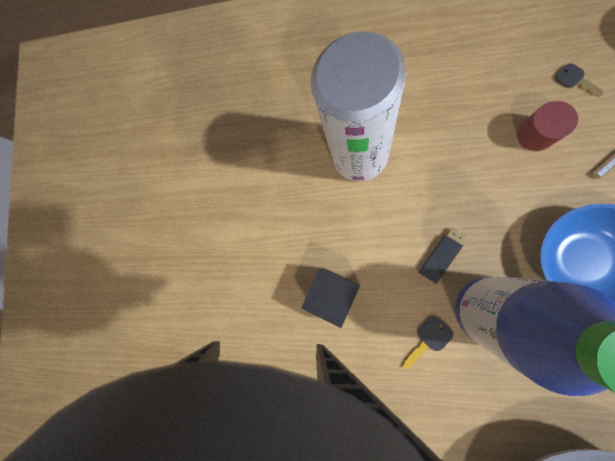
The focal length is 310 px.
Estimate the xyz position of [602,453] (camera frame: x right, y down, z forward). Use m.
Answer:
(0.204, 0.155, 0.211)

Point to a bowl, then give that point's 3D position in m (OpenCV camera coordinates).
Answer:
(609,254), at (0.245, 0.020, 0.253)

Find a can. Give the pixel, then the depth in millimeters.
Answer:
[358,101], 170 millimeters

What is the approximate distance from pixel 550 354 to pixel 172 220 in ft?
1.09

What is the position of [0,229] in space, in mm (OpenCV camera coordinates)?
(-998, 0, 976)

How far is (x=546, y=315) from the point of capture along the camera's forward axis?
0.16 m

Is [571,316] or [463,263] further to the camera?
[463,263]

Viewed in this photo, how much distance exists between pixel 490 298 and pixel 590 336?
0.245 ft

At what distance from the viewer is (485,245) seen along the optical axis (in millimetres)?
274

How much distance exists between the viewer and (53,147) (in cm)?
37.4

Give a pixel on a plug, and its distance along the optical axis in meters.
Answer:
(442, 255), 0.272 meters

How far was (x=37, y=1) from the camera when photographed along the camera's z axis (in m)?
1.41

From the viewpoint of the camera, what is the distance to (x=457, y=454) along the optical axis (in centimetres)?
25.9

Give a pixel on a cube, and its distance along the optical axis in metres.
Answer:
(330, 297), 0.256 metres

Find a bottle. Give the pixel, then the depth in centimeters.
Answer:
(569, 338), 14.5 centimeters

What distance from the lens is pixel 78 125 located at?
0.37 metres

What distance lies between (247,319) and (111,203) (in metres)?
0.21

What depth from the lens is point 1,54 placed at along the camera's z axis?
1419 millimetres

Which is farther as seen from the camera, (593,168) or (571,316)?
(593,168)

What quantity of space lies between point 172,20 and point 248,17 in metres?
0.10

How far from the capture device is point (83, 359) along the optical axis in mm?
334

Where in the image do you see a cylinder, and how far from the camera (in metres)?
(548, 125), 0.250 metres
